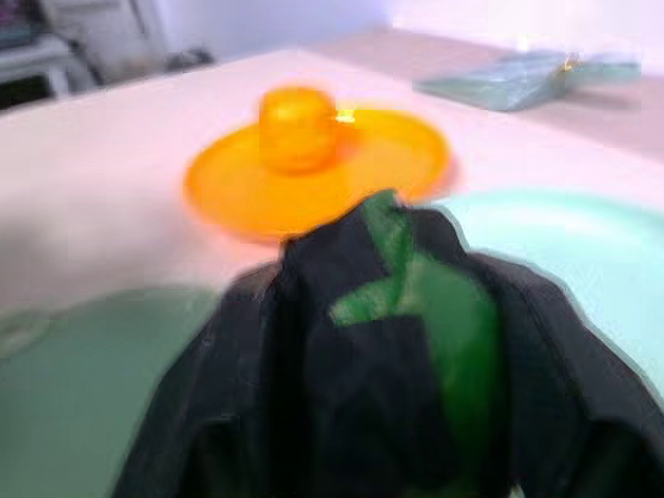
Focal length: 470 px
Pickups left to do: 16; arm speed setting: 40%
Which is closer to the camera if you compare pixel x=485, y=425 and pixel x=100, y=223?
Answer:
Pixel x=485, y=425
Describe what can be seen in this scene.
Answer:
A dark gripper holds a green object above a pale table. Around it are an orange plate with a short orange cylinder-shaped object on it, a pale mint round item on the right and a dull green one on the left. A see-through, bluish plastic-looking packet lies further back.
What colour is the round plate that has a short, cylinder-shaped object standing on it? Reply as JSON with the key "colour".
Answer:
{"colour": "orange"}
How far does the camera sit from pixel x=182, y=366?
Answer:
64mm
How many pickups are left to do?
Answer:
There are 16 pickups left to do.
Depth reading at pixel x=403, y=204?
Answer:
86mm
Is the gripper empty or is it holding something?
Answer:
The gripper is holding something green between its dark jaws.
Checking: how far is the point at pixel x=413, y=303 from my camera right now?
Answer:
69mm
